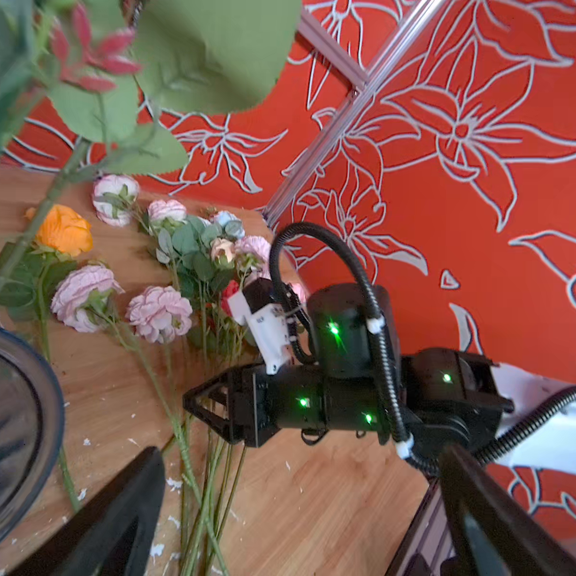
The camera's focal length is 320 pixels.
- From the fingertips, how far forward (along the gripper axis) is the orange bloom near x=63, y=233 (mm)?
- 330 mm.
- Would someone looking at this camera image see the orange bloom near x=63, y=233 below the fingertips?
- No.
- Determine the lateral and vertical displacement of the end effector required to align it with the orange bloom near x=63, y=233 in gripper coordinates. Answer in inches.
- Left by 11.6 in / down by 1.9 in.
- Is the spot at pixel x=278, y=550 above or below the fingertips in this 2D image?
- Below.
